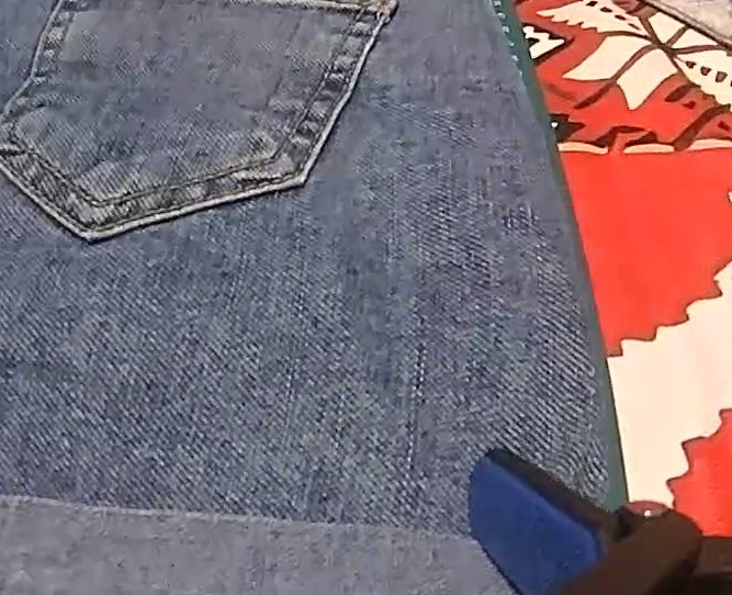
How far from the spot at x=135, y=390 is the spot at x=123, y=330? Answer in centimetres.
1.7 centimetres
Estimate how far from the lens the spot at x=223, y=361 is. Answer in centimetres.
17.2 centimetres
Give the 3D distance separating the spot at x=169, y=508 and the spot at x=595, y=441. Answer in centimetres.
8.8 centimetres
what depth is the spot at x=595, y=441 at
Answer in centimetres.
16.6 centimetres
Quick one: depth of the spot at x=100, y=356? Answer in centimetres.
17.2 centimetres
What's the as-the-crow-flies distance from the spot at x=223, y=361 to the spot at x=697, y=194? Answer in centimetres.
15.3 centimetres
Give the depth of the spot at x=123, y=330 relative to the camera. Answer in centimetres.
17.7 centimetres
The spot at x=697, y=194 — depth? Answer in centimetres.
23.4 centimetres
